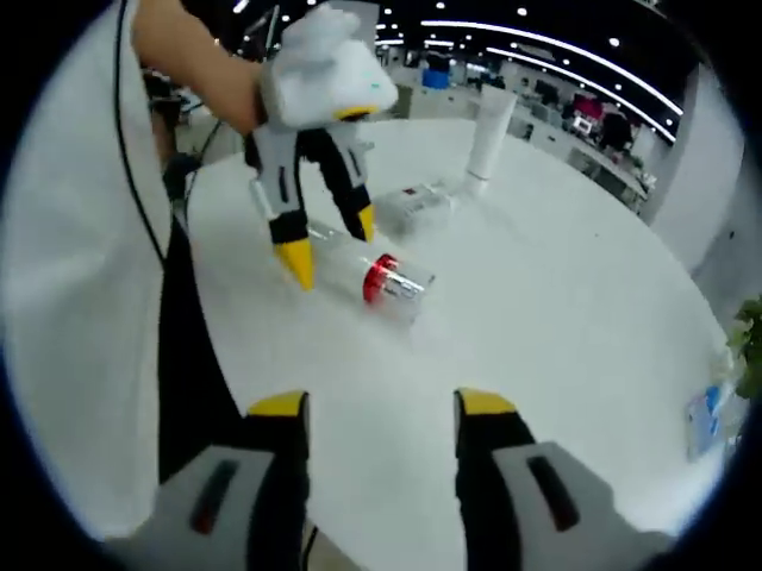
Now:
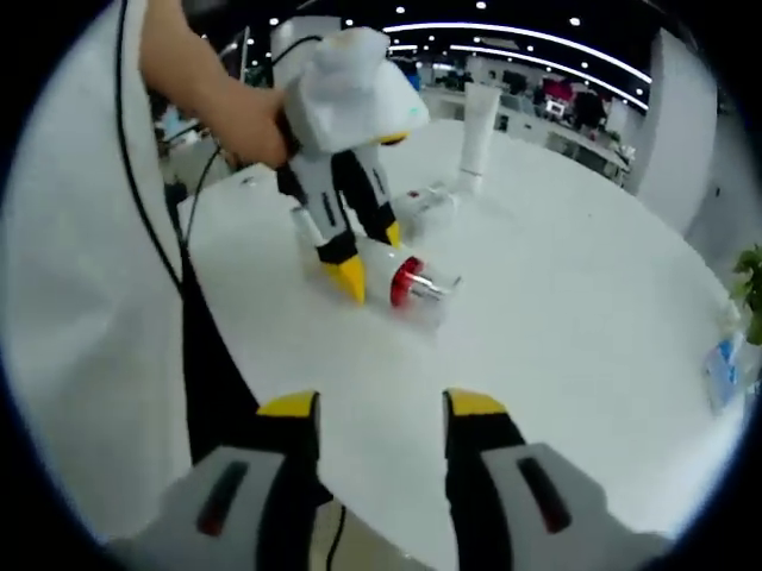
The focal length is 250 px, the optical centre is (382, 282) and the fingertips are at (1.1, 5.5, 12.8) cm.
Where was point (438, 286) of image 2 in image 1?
[412, 283]
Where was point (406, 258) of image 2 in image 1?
[382, 253]
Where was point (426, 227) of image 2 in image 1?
[418, 227]
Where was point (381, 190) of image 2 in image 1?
[357, 172]
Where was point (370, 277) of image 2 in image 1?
[340, 268]
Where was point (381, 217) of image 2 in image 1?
[354, 200]
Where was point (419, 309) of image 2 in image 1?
[393, 307]
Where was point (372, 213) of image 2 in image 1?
[345, 196]
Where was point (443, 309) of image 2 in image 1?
[417, 308]
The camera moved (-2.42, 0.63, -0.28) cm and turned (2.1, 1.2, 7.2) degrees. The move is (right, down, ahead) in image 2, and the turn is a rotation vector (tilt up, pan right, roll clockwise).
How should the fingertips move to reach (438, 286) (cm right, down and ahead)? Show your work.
Match in image 1: (412, 283)
Lens distortion: small
With the camera's turn undone = (412, 283) rotated by (-2.1, -1.2, -7.2) degrees = (407, 289)
Parallax in x = 407 - 438 = -31 px
Pixels from centre = 407 - 382 = 25 px
Depth = (focal length * move right - pixels from centre * move ahead) / parallax = (250 * (-2.42) - 25 * (-0.28)) / (-31) = (-605 - (-7)) / (-31) = -598 / (-31) = 19.3 cm
Right of the camera = (x - centre x) * depth / focal length = (438 - 382) * 19.3 / 250 = 4.3 cm
Down from the camera = (y - centre y) * depth / focal length = (286 - 282) * 19.3 / 250 = 0.3 cm
Offset = (right, down, depth) - fingertips = (4.3, 0.3, 19.3) - (1.1, 5.5, 12.8) = (3.2, -5.2, 6.5) cm
Between the fingers? no
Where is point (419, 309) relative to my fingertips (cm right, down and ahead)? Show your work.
Match in image 1: (393, 307)
Lens distortion: small
With the camera's turn undone = (393, 307) rotated by (-2.1, -1.2, -7.2) degrees = (391, 315)
Parallax in x = 391 - 419 = -28 px
Pixels from centre = 391 - 382 = 9 px
Depth = (focal length * move right - pixels from centre * move ahead) / parallax = (250 * (-2.42) - 9 * (-0.28)) / (-28) = (-605 - (-2.52)) / (-28) = -602.48 / (-28) = 21.5 cm
Right of the camera = (x - centre x) * depth / focal length = (419 - 382) * 21.5 / 250 = 3.2 cm
Down from the camera = (y - centre y) * depth / focal length = (309 - 282) * 21.5 / 250 = 2.3 cm
Offset = (right, down, depth) - fingertips = (3.2, 2.3, 21.5) - (1.1, 5.5, 12.8) = (2.1, -3.2, 8.7) cm
Between the fingers? no
